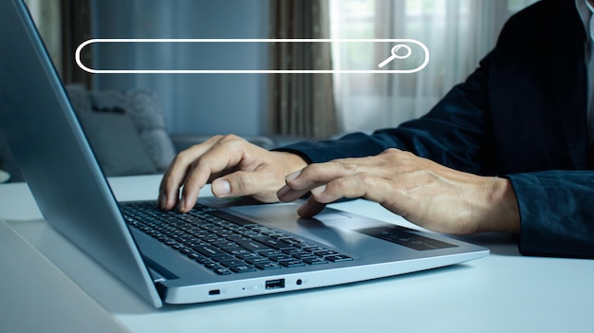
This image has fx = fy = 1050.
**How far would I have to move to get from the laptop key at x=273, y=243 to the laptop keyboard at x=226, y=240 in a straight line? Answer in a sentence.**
The vector from the laptop key at x=273, y=243 to the laptop keyboard at x=226, y=240 has a length of 0.041 metres.

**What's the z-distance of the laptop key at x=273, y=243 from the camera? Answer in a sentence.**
Seen from the camera, the laptop key at x=273, y=243 lies at a depth of 0.853 metres.

